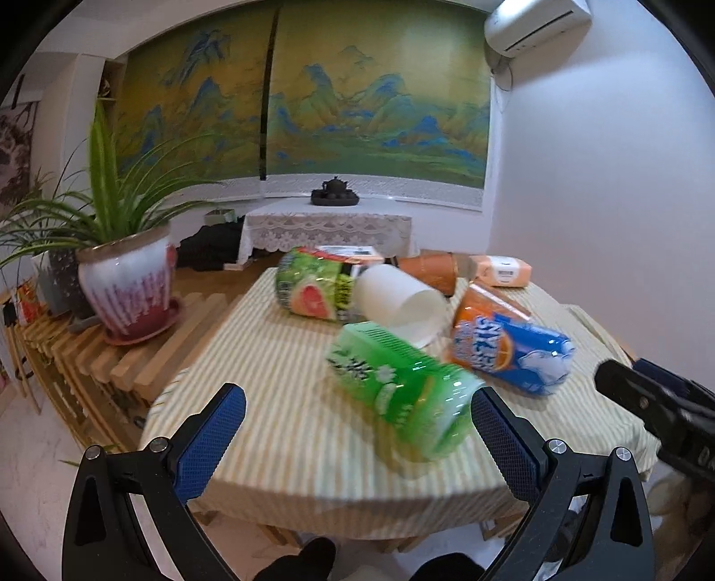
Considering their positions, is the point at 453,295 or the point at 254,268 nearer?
the point at 453,295

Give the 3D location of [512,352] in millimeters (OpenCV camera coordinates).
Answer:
(142, 44, 225)

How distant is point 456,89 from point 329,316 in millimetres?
1866

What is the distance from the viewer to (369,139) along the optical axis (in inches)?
59.64

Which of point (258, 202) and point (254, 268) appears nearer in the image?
point (254, 268)

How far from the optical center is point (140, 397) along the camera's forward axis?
249mm

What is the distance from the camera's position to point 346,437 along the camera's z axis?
19.4 cm

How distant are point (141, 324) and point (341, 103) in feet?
5.620

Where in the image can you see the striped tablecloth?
(268, 393)

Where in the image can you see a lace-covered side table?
(326,228)

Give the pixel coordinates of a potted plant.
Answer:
[130, 291]

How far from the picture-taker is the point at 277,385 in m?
0.241

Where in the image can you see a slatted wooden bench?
[90,353]

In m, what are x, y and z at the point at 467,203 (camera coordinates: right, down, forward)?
(0.738, -0.692, 1.688)

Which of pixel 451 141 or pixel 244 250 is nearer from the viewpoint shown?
pixel 244 250

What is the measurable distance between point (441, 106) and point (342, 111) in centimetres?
63.9

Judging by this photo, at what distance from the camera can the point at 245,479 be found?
0.494ft

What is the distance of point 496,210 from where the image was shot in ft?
5.427

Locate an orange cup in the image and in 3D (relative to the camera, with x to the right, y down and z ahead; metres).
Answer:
[429,271], at (0.104, -0.050, 0.399)

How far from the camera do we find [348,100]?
4.550ft

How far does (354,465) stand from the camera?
6.78 inches

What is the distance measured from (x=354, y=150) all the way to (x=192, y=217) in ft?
4.130

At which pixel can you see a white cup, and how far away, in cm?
(398, 309), 26.3 cm
